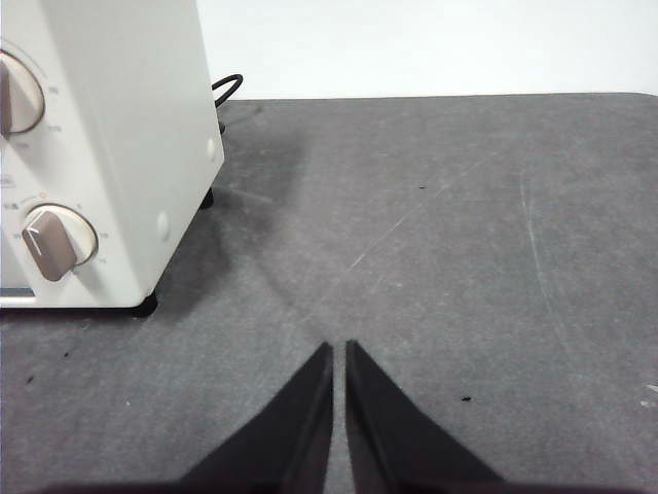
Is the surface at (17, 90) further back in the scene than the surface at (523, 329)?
No.
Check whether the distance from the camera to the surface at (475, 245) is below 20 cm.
No.
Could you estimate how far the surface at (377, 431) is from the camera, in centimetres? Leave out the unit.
7.8
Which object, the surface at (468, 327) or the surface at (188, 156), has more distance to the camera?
surface at (188, 156)
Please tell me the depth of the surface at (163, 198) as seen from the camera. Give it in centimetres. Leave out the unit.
29.3
